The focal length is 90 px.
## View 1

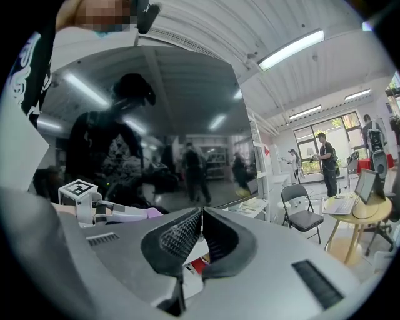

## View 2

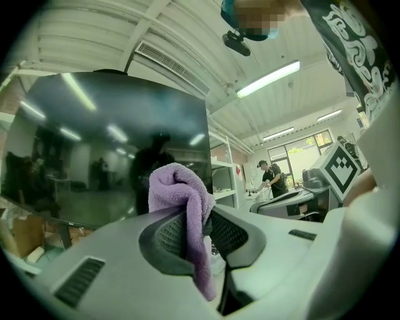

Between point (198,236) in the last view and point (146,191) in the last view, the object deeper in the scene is point (146,191) in the last view.
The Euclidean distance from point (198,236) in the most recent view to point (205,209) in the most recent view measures 1.3 inches.
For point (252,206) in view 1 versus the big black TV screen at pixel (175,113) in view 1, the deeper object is point (252,206) in view 1.
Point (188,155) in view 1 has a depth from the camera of 10.2 inches.
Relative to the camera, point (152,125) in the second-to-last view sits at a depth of 9.1 inches.
